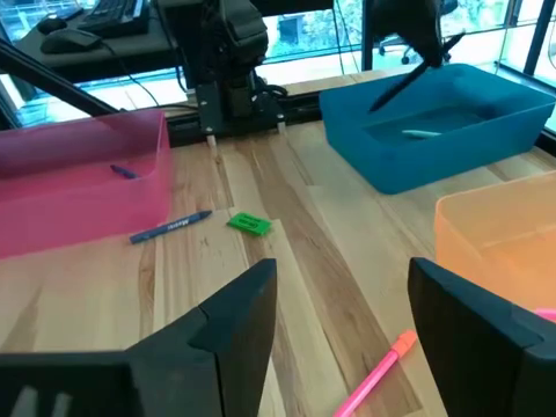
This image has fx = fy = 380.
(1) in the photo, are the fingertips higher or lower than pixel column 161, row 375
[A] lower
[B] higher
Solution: B
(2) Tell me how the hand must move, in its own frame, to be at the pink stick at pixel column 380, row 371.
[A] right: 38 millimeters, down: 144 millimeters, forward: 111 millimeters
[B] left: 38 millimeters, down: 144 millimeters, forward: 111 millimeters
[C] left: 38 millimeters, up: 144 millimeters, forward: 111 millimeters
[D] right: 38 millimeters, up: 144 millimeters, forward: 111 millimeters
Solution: A
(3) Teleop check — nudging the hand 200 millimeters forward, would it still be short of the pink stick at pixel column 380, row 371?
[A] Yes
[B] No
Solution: B
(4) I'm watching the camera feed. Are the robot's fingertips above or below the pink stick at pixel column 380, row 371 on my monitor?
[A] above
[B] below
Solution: A
